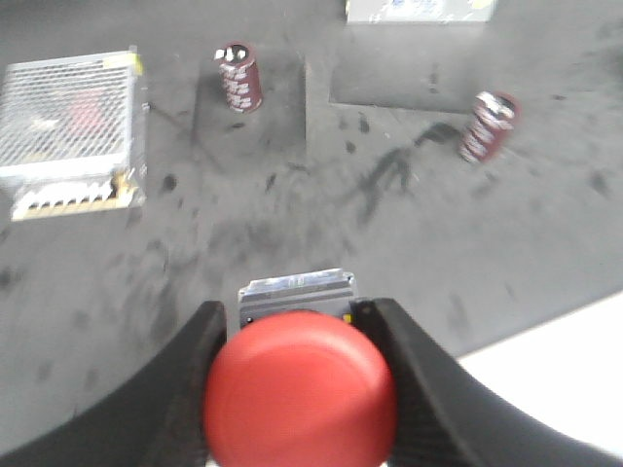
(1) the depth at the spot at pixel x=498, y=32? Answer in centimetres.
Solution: 44.8 centimetres.
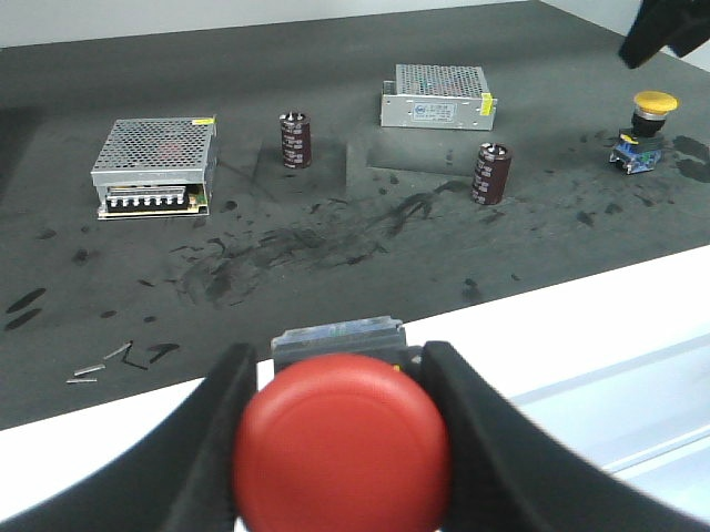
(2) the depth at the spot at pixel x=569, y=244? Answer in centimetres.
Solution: 47.7 centimetres.
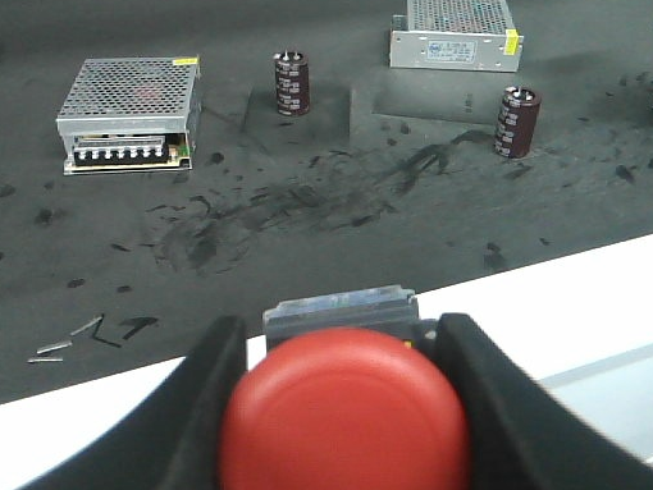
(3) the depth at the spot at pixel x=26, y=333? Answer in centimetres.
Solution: 38.0 centimetres.
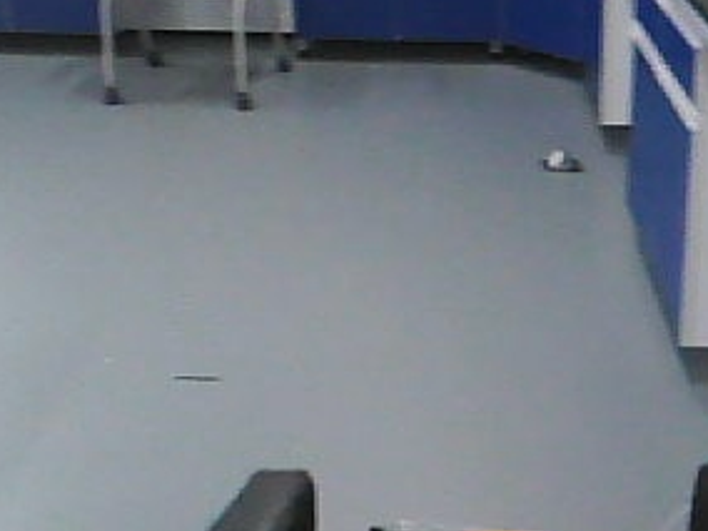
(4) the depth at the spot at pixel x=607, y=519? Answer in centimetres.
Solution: 200.5 centimetres.
